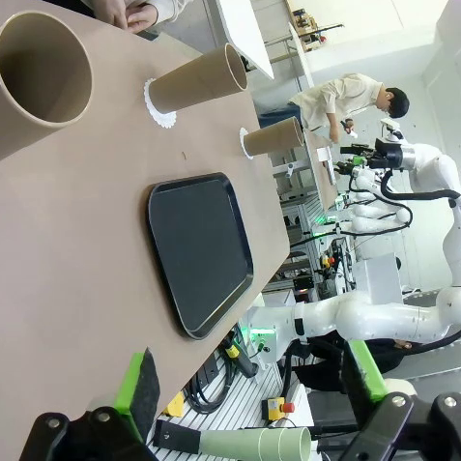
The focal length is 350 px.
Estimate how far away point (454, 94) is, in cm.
376.3
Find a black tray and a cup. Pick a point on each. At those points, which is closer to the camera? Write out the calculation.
Black tray: pixel (198, 236), depth ≈ 63.7 cm
Cup: pixel (24, 89), depth ≈ 22.7 cm
Depths: 22.7 < 63.7
Answer: cup
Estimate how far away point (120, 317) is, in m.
0.414
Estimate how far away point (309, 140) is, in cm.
239.4
